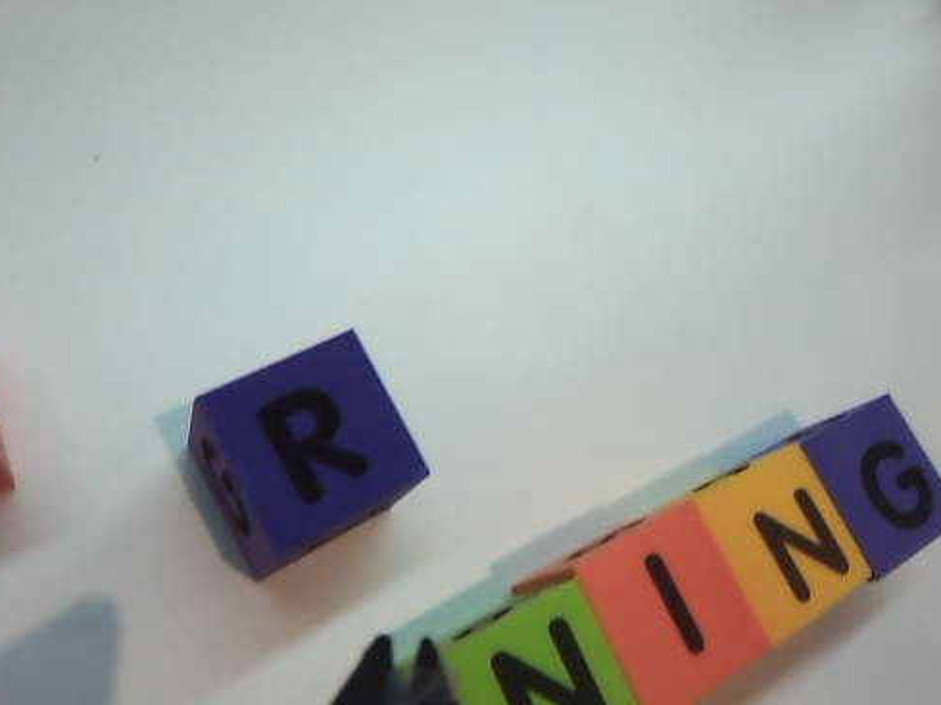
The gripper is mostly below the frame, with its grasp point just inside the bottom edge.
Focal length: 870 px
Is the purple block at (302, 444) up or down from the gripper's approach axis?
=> Down
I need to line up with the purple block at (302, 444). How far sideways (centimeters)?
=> 4 centimeters left
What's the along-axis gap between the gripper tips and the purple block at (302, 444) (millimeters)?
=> Around 134 millimeters
